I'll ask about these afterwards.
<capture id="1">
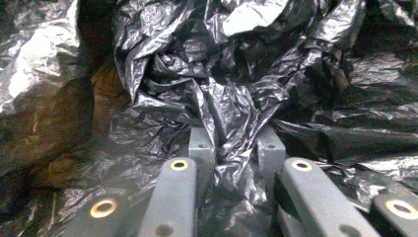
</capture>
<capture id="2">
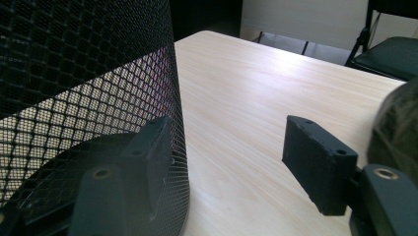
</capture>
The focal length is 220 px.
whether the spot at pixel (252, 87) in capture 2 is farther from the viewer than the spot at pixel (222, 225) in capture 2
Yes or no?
Yes.

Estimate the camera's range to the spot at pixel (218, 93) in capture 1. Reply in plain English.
The camera sees the spot at pixel (218, 93) in capture 1 at a depth of 10.4 cm.

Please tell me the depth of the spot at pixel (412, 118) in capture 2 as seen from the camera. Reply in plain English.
The distance from the camera to the spot at pixel (412, 118) in capture 2 comes out to 17.6 cm.

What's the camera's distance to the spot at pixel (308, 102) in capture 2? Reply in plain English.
The spot at pixel (308, 102) in capture 2 sits 34.0 cm from the camera.

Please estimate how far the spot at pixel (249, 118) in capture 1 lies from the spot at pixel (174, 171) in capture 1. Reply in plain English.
The spot at pixel (249, 118) in capture 1 and the spot at pixel (174, 171) in capture 1 are 4.4 cm apart.

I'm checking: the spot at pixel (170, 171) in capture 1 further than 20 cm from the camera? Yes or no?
No.

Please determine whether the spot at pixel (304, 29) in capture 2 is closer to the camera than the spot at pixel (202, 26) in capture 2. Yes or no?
No.

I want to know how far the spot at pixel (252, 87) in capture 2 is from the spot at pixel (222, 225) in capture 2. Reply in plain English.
Going straight from the spot at pixel (252, 87) in capture 2 to the spot at pixel (222, 225) in capture 2 covers 24.1 cm.

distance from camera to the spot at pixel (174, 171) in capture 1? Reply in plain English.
The range from the camera to the spot at pixel (174, 171) in capture 1 is 7.4 cm.

